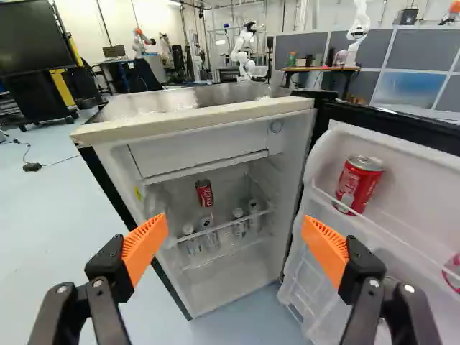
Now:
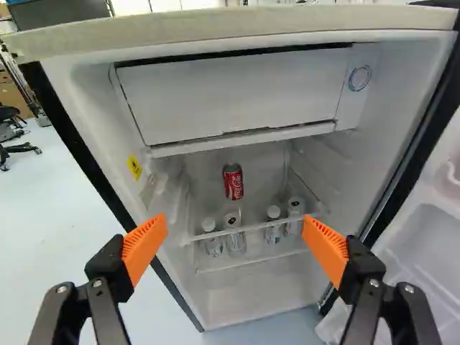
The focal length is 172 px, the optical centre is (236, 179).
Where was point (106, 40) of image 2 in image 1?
[132, 135]
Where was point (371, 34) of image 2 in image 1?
[268, 117]
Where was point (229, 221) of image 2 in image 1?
[204, 224]
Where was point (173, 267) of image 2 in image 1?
[166, 262]
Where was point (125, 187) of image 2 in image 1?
[135, 208]
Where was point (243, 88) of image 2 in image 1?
[206, 138]
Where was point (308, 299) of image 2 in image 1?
[271, 276]
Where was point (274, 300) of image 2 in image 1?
[246, 283]
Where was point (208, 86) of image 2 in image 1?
[184, 139]
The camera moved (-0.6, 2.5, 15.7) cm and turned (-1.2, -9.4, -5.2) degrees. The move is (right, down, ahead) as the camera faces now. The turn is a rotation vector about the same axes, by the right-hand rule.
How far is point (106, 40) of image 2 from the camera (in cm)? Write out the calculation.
Same point in image 1: (132, 135)
Lens distortion: small
Without the rotation = (132, 135) rotated by (1.2, 9.4, 5.2) degrees = (171, 127)
Disparity in y = 127 - 40 = 87 px
Pixels from centre = 127 - 179 = -52 px
Depth = (focal length × move down - pixels from centre × move ahead) / disparity = (172 × 2.5 - (-52) × 15.7) / 87 = (430 - (-816.4)) / 87 = 1246.4 / 87 = 14.3 cm
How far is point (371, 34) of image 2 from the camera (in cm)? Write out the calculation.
Same point in image 1: (268, 117)
Lens distortion: too large to triangulate
Depth ≈ 16.8 cm
